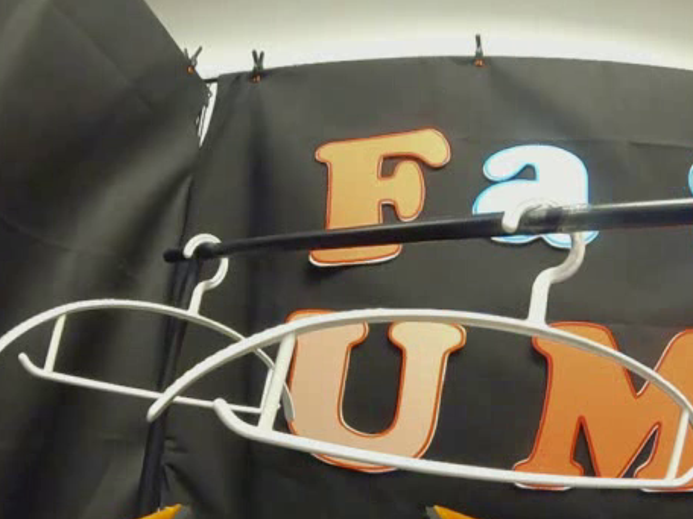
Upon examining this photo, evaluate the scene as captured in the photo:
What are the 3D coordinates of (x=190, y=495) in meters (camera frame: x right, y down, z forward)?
(-0.311, 0.542, 0.839)

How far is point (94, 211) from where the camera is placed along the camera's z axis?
75.8 cm

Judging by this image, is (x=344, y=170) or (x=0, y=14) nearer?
(x=0, y=14)

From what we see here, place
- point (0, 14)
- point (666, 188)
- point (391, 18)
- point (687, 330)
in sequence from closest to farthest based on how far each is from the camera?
1. point (0, 14)
2. point (687, 330)
3. point (666, 188)
4. point (391, 18)

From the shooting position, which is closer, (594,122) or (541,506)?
(541,506)

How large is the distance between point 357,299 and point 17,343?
0.56 metres

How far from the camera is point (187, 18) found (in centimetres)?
202.9

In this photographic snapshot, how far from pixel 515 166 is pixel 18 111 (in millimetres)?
832

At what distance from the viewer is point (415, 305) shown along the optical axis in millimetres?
804

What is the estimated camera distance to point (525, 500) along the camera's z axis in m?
0.65

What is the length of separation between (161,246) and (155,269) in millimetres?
58

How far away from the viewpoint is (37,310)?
2.051ft

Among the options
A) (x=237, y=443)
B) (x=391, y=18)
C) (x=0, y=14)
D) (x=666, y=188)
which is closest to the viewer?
(x=0, y=14)

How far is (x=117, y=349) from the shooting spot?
2.669ft

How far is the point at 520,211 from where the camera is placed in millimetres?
286

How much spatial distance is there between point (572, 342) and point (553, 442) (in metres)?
0.50

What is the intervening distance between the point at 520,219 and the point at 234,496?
84.9cm

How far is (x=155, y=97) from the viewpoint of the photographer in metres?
0.91

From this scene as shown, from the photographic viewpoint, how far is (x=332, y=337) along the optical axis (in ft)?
2.72

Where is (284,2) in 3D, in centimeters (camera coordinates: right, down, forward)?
(-26.6, -136.1, 195.2)

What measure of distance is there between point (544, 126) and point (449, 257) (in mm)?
358

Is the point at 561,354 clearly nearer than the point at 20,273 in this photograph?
No

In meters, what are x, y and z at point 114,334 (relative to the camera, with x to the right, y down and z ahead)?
(-0.422, 0.154, 0.806)
